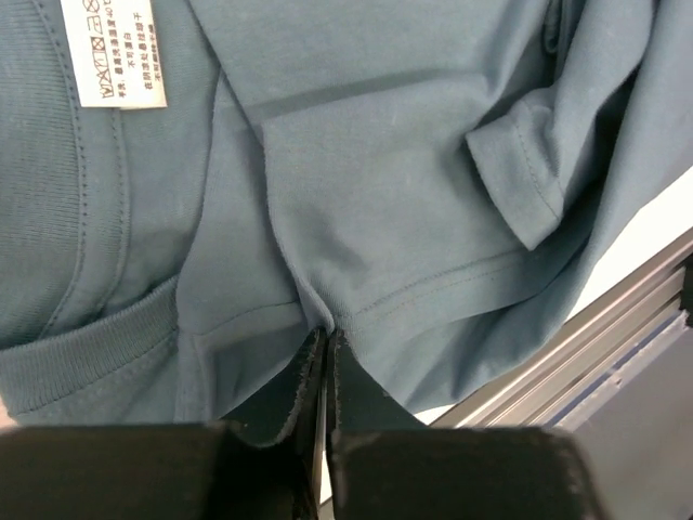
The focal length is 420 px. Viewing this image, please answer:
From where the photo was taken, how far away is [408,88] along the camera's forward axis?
13.7cm

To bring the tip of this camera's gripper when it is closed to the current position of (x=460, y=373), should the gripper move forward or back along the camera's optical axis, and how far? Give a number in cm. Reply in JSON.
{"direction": "forward", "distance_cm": 4.9}

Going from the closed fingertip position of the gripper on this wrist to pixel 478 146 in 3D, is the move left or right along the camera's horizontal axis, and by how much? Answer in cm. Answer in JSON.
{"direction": "right", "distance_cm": 5.2}

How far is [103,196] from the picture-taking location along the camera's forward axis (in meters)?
0.11

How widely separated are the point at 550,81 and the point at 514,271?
8.2 centimetres

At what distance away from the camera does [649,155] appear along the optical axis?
15.8cm

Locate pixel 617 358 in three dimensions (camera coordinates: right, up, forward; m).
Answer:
(0.195, -0.070, 0.308)

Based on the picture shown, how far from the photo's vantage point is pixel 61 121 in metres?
0.10

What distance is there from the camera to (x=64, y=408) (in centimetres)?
11.8

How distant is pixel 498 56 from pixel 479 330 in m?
0.12

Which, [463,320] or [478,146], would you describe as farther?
[463,320]

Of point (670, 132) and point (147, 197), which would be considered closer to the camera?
point (147, 197)

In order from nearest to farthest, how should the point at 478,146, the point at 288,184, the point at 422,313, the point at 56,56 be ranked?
the point at 56,56
the point at 288,184
the point at 478,146
the point at 422,313

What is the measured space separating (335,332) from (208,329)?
1.59 inches

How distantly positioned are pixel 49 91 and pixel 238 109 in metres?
0.04

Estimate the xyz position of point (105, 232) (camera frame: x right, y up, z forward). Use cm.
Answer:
(-6.4, 0.8, 10.9)

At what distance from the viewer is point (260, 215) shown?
13.1cm

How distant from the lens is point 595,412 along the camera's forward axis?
12.53 inches

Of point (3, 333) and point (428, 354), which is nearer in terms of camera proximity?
point (3, 333)

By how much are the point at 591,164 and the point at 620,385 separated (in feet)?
0.76

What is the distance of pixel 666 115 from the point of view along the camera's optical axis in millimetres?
155

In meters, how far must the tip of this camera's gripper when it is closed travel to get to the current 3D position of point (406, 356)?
0.05

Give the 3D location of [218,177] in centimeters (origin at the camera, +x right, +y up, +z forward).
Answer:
(-3.9, 2.5, 12.1)

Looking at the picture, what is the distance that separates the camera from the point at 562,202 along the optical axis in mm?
161

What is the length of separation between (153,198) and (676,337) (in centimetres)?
40.5

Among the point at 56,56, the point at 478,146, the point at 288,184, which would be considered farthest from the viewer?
the point at 478,146

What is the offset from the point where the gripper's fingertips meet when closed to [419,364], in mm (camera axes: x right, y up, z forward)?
(38, -22, 44)
